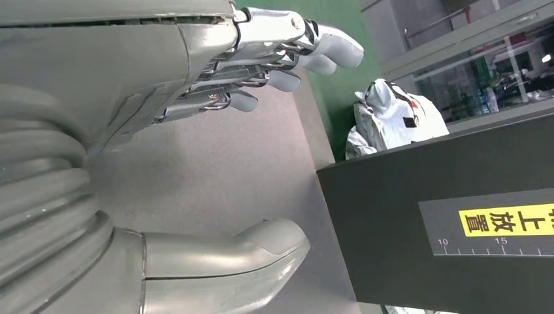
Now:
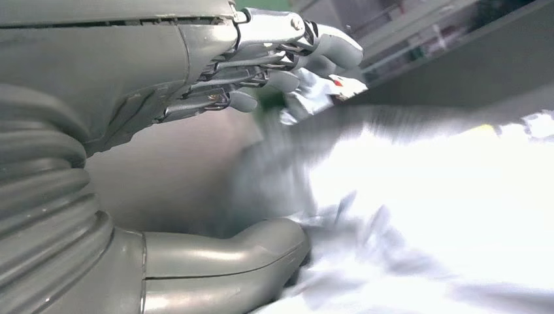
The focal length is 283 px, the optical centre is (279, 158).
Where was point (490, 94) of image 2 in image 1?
out of view
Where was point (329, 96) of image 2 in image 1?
[405, 119]
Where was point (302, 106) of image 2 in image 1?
[375, 127]
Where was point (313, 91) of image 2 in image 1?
[388, 112]
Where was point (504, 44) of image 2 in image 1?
out of view
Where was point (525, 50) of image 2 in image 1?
out of view
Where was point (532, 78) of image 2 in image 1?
out of view
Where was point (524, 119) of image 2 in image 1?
out of view
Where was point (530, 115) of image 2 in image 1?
out of view
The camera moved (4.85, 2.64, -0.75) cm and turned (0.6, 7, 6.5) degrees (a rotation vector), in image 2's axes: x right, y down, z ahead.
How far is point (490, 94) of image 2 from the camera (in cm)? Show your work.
Same point in image 1: out of view, so can't triangulate
Depth by eye: about 19.6 cm
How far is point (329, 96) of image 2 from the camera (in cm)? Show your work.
Same point in image 1: (405, 119)
Lens distortion: small
With the camera's turn undone = (405, 119) rotated by (-0.6, -7, -6.5) degrees = (361, 112)
Shift in x = 361 - 329 = 32 px
Pixels from centre = 361 - 279 = 82 px
Depth = (focal length * move right - pixels from centre * move ahead) / shift = (283 * 4.85 - 82 * (-0.75)) / 32 = (1372.55 - (-61.5)) / 32 = 1434.05 / 32 = 44.8 cm
